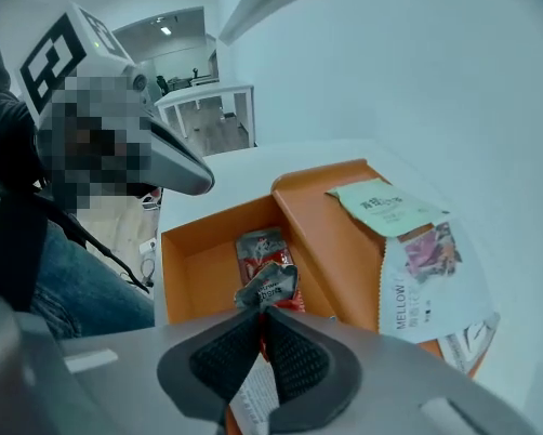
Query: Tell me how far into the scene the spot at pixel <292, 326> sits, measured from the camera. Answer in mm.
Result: 79
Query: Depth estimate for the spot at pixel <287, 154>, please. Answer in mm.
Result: 364
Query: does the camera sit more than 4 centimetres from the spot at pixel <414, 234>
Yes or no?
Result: yes
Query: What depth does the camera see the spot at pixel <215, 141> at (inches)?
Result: 85.6
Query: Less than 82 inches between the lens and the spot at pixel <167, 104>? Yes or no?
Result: yes
